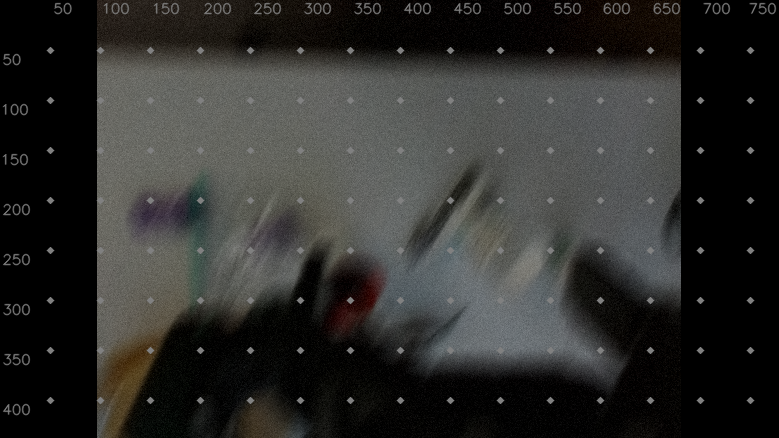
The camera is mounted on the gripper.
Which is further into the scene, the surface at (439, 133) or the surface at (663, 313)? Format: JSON {"estimate": "surface at (439, 133)"}
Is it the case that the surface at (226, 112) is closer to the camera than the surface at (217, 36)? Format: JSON {"estimate": true}
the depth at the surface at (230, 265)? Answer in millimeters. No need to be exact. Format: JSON {"estimate_mm": 592}
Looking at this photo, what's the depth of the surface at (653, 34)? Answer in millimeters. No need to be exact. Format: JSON {"estimate_mm": 977}
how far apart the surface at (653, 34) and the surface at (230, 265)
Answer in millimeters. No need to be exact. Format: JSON {"estimate_mm": 973}
